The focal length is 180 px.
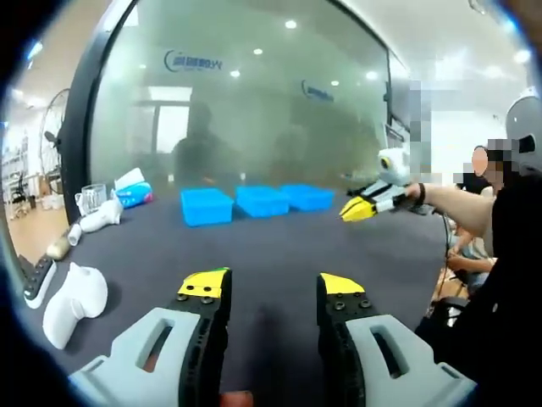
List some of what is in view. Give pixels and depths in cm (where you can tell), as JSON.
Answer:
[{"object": "tissue pack", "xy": [131, 192], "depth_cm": 42.0}, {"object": "dark remote", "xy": [38, 280]}, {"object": "dark table", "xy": [271, 247], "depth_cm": 32.4}]

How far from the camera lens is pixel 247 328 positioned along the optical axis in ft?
0.476

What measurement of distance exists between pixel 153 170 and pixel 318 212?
59.2 cm

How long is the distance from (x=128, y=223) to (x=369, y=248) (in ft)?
1.852

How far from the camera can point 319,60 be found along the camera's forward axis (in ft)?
2.492

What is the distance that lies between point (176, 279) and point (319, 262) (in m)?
0.223

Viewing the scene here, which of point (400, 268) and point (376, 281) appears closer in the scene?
point (376, 281)

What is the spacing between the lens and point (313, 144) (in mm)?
872

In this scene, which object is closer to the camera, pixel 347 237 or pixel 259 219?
pixel 347 237

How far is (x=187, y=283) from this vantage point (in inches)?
3.20

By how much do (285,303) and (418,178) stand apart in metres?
0.331

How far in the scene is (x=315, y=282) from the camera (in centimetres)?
22.8

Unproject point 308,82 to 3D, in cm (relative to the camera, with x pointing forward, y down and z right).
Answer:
(76.7, -58.3, 15.8)

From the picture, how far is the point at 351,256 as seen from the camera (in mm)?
297

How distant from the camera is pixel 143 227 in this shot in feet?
1.071

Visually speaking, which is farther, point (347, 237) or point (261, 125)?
point (261, 125)

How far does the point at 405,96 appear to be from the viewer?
0.710 m

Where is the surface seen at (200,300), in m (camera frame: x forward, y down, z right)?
(0.070, 0.049, -0.037)
